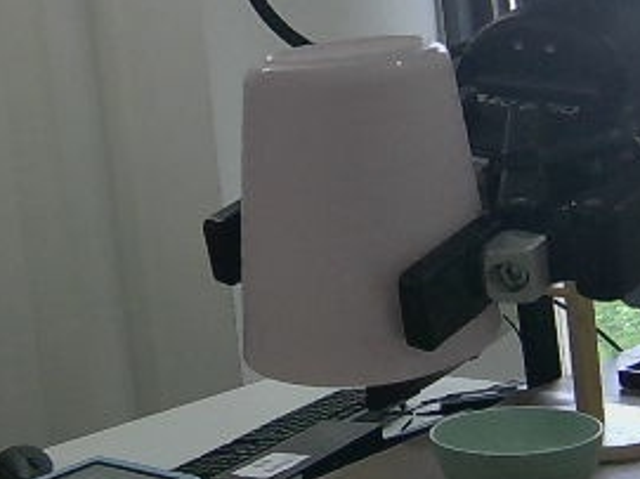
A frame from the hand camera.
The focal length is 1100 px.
Prompt: Verify: point 331,324 has smaller depth from the camera than point 187,5.
1: No
2: Yes
Response: 2

Prompt: Verify: point 338,409 has smaller depth from the camera than point 407,319.
1: No
2: Yes
Response: 1

Prompt: distance camera point 336,86
1: 27.8 centimetres
2: 57.6 centimetres
3: 119.0 centimetres
Response: 1

Prompt: How far is it from point 256,265 over to point 331,324?
1: 1.6 centimetres
2: 2.8 centimetres
Response: 2

Prompt: Distance of point 270,225 from the lens?
1: 60.5 centimetres
2: 6.9 centimetres
3: 29.4 centimetres
4: 14.2 centimetres
Response: 3

Prompt: Can you tell if point 256,265 is more than 45 centimetres away from the camera?
1: No
2: Yes
Response: 1

